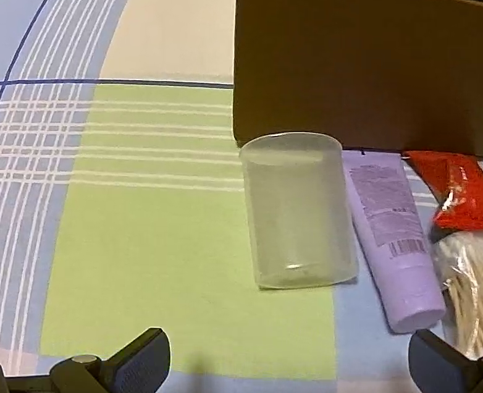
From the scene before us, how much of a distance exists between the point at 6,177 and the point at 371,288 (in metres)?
0.217

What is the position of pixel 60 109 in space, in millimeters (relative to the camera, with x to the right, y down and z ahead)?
(-115, -56, 276)

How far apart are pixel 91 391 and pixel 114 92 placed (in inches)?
9.07

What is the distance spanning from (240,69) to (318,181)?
70 mm

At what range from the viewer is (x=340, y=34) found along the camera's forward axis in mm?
184

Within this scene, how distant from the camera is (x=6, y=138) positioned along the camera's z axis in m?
0.265

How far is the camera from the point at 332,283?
22.5cm

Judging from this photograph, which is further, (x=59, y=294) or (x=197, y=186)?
(x=197, y=186)

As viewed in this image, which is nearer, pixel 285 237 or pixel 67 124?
pixel 285 237

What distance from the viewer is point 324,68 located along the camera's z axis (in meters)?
0.204

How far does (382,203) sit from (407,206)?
1.3 centimetres

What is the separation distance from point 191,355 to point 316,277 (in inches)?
2.80

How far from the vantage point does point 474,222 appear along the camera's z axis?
221 millimetres

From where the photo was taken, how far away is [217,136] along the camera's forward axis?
10.58 inches

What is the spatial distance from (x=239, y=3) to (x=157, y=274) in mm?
134

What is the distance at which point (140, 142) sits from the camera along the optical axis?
0.872ft

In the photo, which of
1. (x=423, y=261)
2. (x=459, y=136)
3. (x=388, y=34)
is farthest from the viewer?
(x=459, y=136)

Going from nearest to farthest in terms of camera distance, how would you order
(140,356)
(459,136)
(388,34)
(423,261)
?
(140,356), (388,34), (423,261), (459,136)

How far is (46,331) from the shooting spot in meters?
0.211

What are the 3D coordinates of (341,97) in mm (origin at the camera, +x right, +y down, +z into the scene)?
(49, -49, 222)

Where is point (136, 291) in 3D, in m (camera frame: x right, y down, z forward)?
(-0.053, 0.046, 0.224)

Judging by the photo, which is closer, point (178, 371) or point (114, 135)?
point (178, 371)

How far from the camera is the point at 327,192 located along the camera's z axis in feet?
0.763
